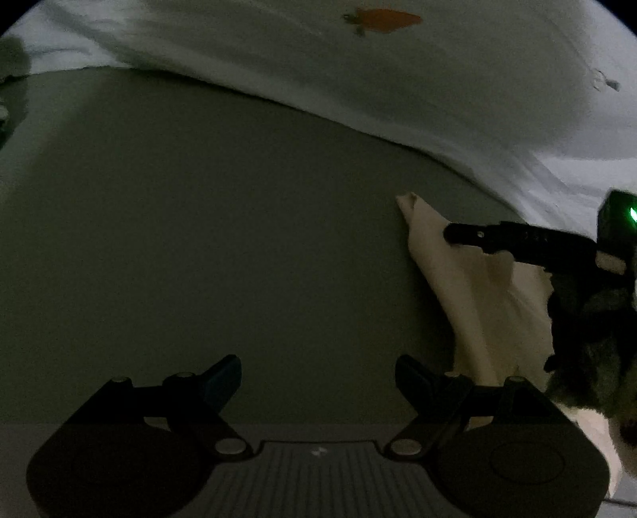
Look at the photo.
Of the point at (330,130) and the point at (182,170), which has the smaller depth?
the point at (182,170)
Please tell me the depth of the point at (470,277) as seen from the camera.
about 10.1 inches
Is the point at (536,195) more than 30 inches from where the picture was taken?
nope
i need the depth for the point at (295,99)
about 11.5 inches
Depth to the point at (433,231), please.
about 10.3 inches
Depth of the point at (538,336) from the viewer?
about 10.9 inches
